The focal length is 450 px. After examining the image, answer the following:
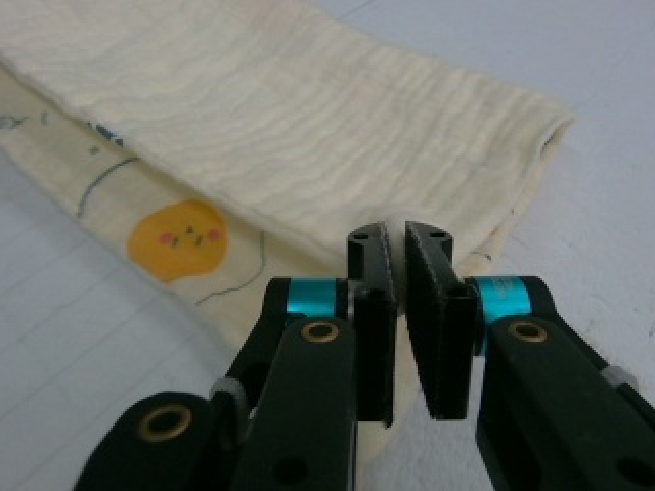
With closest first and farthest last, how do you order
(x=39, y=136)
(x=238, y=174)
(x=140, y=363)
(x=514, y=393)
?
(x=514, y=393) < (x=140, y=363) < (x=238, y=174) < (x=39, y=136)

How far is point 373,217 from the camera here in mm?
155

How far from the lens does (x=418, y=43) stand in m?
0.233

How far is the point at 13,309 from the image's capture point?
14.9 centimetres

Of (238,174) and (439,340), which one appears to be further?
(238,174)

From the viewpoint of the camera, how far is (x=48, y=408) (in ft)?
0.430

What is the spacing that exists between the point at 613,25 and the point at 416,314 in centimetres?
25.1

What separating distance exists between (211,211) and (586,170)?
0.498 ft

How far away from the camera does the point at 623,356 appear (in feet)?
0.442

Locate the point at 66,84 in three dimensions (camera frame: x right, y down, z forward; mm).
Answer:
(-113, -70, 197)

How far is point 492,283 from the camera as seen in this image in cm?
8.1

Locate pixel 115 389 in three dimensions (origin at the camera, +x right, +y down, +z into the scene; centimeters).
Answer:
(-6.2, 4.2, 13.4)

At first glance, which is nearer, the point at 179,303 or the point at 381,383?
the point at 381,383

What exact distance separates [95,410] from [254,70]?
156mm

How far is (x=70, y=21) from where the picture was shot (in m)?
0.232

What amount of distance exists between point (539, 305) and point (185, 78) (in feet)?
0.617

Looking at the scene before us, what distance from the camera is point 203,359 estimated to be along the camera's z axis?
0.452ft

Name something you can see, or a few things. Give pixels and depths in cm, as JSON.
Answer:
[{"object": "cloth", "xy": [275, 123], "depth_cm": 19.0}]
